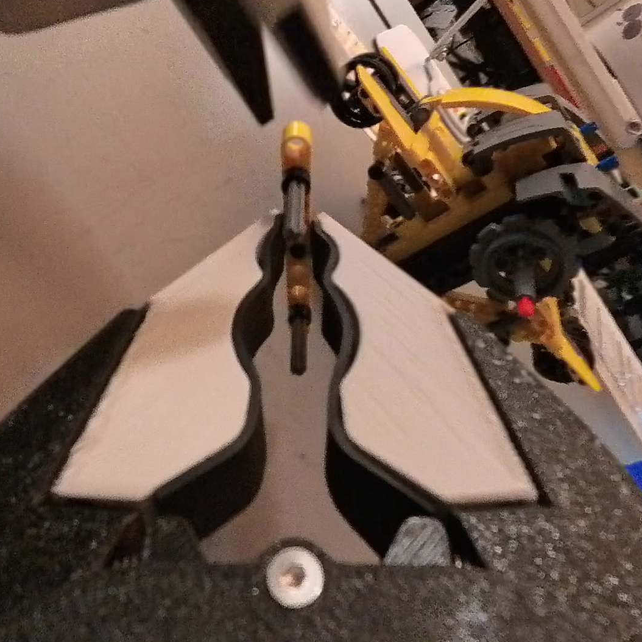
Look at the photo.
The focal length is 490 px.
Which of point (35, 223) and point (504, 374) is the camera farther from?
point (35, 223)

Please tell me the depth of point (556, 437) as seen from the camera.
approximately 0.075 m

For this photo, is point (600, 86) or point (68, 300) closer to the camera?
point (68, 300)

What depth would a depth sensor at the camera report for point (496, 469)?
approximately 0.071 m

